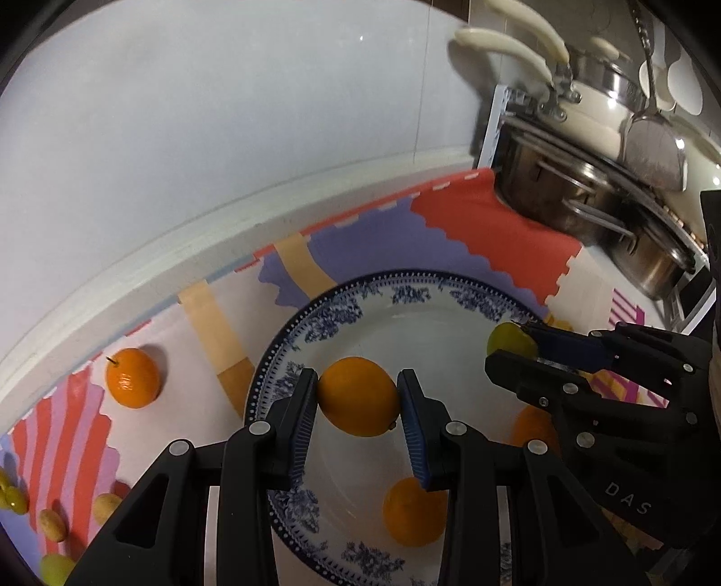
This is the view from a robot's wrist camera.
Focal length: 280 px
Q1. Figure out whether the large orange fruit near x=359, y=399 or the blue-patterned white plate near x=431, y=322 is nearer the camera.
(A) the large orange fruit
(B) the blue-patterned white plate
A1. A

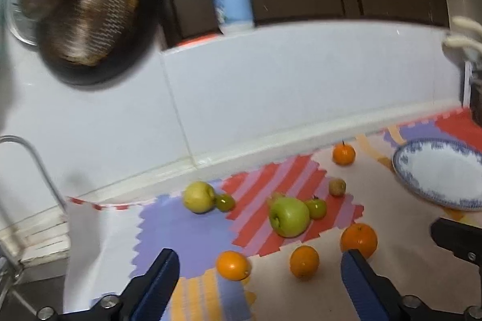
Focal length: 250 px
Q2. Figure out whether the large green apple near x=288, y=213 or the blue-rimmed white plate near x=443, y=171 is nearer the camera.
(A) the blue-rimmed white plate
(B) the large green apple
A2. B

